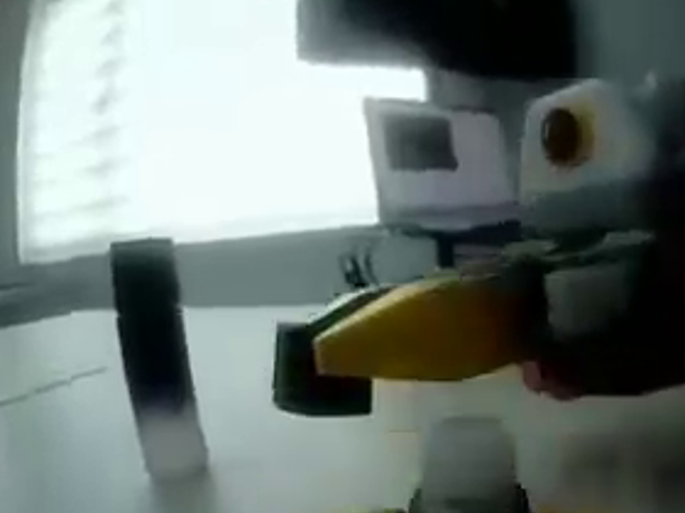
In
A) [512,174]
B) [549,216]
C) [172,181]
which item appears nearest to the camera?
[549,216]

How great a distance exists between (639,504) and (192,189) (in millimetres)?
1582

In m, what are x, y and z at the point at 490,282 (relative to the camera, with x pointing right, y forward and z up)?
(0.040, 0.137, -0.007)

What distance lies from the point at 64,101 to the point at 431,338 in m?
2.170

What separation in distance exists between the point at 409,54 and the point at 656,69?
618 mm

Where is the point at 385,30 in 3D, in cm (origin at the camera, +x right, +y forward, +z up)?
(6.8, 93.8, 43.8)

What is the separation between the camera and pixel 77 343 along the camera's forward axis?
28.40 inches

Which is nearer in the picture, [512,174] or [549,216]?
[549,216]

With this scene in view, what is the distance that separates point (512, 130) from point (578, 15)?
35.0 cm

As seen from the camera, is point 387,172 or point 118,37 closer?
point 387,172

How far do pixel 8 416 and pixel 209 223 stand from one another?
1.225 m

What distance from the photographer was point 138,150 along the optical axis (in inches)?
66.08

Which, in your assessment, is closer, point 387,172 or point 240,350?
point 240,350

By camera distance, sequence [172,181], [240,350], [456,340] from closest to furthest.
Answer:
1. [456,340]
2. [240,350]
3. [172,181]

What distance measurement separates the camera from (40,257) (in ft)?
6.367

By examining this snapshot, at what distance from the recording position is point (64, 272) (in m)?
1.881

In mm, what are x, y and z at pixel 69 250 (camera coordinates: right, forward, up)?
(-1087, 1855, 42)

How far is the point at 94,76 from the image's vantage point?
1.758 meters

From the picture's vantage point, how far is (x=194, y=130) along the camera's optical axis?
158.1cm

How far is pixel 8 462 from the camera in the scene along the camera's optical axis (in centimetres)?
28.4

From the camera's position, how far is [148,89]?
5.416ft

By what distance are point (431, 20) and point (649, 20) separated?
572 millimetres

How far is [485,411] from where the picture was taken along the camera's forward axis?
310 millimetres
